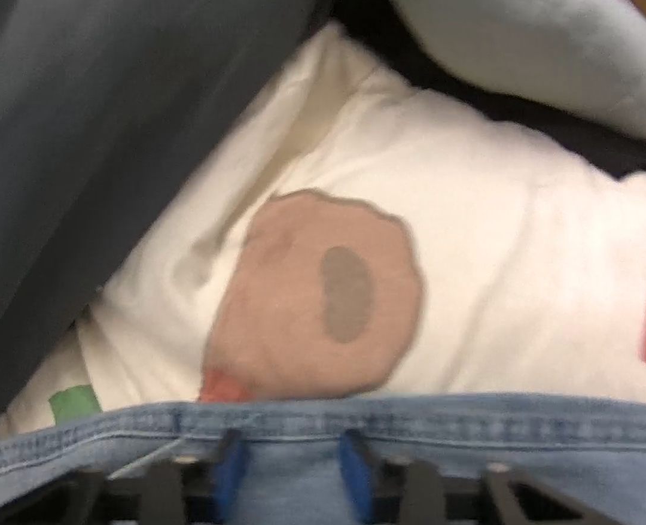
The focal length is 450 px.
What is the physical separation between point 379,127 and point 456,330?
104mm

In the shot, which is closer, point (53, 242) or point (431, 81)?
point (53, 242)

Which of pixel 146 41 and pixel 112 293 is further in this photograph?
pixel 112 293

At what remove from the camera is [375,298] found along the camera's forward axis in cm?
15.1

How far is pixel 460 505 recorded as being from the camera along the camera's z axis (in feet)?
0.273

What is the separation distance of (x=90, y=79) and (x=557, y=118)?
8.18 inches

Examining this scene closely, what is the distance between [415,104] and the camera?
0.217 m

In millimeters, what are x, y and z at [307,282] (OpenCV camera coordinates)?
(-5, 7, 155)

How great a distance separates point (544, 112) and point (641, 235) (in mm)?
81

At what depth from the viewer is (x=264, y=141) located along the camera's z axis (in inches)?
6.90

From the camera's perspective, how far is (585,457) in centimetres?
12.1

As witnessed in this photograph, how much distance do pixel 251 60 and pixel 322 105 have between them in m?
0.044

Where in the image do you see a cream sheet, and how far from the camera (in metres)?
[503, 225], 0.159 metres

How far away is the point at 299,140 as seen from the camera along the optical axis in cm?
18.8

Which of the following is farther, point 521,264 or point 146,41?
point 521,264

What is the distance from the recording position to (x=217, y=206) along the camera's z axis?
0.165 metres

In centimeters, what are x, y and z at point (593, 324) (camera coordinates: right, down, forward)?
(10.0, 1.9, 14.0)

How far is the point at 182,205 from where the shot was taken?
16.3cm
